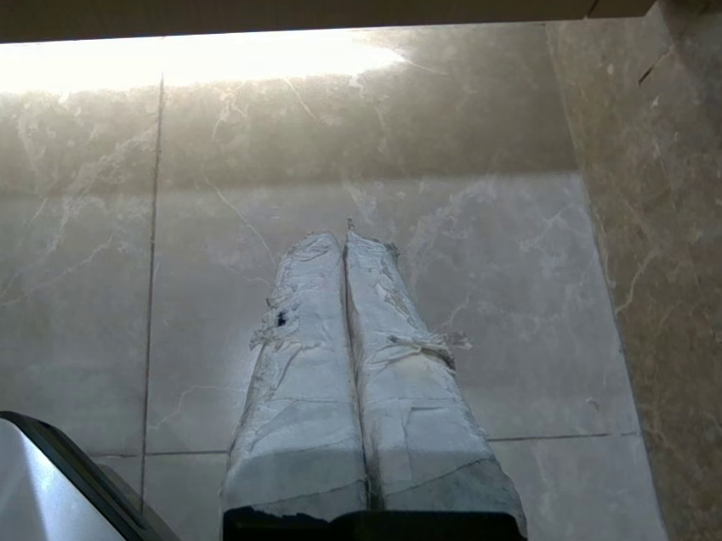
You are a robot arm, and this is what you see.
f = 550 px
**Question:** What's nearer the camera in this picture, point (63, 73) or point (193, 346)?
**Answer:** point (193, 346)

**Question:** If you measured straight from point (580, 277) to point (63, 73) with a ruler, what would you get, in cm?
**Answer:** 77.1

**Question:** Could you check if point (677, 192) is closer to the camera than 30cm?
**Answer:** no

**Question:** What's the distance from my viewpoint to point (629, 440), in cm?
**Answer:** 66.5

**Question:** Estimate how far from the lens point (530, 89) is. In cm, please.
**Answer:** 83.2

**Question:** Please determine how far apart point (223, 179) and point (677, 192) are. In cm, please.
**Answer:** 52.5

